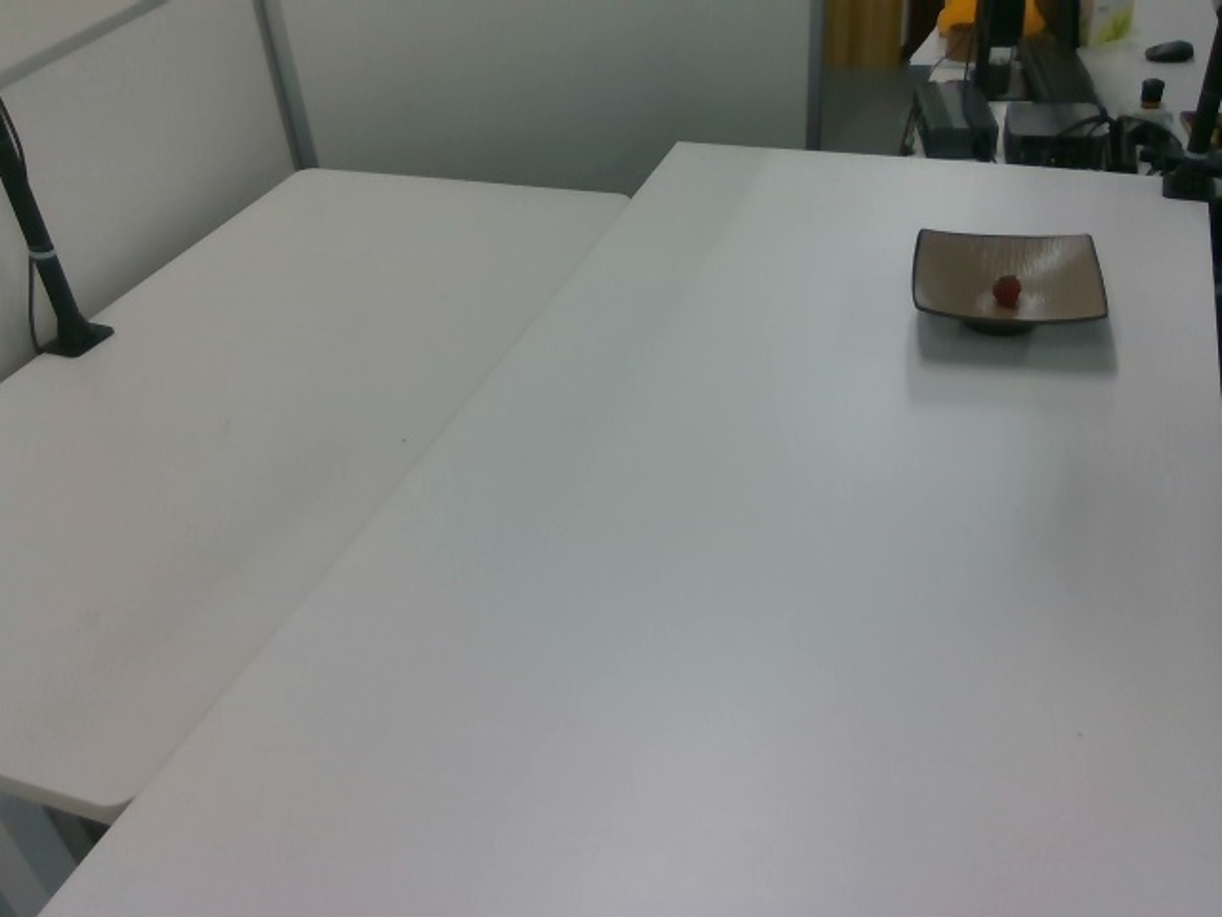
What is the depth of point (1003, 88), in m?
0.985
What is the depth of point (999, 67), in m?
0.978
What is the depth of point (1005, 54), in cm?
97.4
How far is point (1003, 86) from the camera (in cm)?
98.4
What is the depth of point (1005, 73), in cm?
97.9
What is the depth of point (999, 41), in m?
0.958
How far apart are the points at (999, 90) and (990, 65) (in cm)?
2.2
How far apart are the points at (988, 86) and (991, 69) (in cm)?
1.4
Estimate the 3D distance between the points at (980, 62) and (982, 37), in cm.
2.2
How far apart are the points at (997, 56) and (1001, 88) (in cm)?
2.7
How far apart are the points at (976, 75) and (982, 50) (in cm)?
2.2
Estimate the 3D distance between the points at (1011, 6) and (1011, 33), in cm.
2.1
